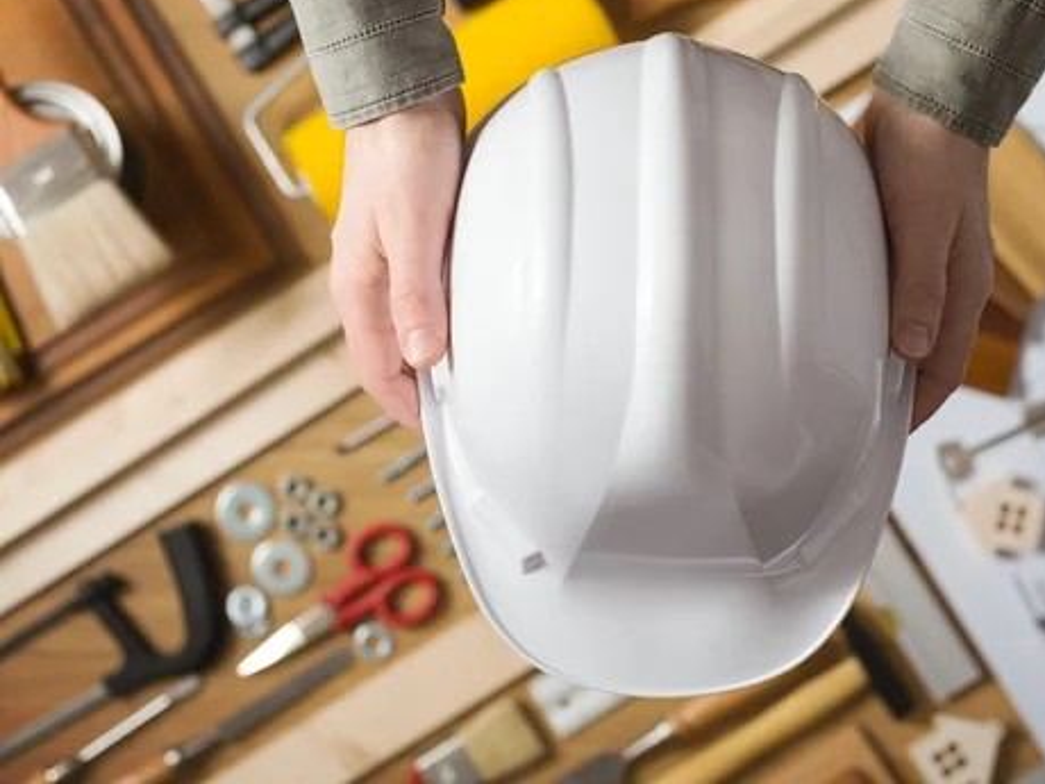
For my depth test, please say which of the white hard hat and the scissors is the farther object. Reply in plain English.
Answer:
Of the white hard hat and the scissors, the one farther from the camera is the scissors.
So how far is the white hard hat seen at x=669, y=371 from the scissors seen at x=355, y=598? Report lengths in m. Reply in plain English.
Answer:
The straight-line distance between the white hard hat seen at x=669, y=371 and the scissors seen at x=355, y=598 is 0.425 metres.
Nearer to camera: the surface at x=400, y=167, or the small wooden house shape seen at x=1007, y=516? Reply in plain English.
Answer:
Of the surface at x=400, y=167 and the small wooden house shape seen at x=1007, y=516, the lower depth value goes to the surface at x=400, y=167.
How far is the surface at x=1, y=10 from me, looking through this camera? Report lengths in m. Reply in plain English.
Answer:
From the look of it, the surface at x=1, y=10 is 1.095 metres from the camera.
